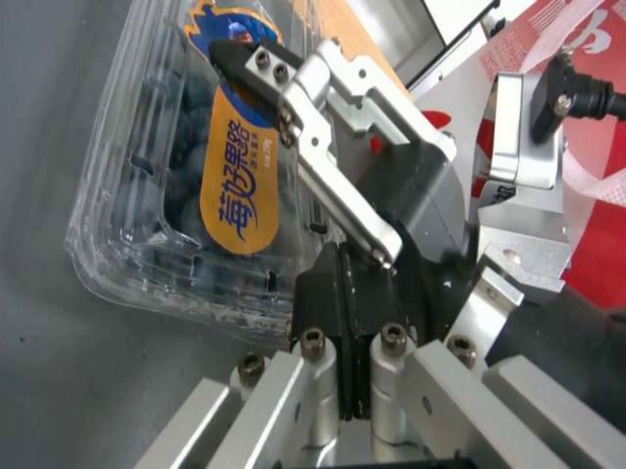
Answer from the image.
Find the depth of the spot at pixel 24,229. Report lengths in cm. 11.0 cm.
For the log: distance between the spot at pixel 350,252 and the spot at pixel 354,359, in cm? 4.0 cm.
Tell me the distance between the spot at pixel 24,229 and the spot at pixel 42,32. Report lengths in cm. 7.5 cm.
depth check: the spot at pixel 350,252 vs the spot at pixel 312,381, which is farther The spot at pixel 350,252.
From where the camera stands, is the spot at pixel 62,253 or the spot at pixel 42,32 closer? The spot at pixel 62,253.
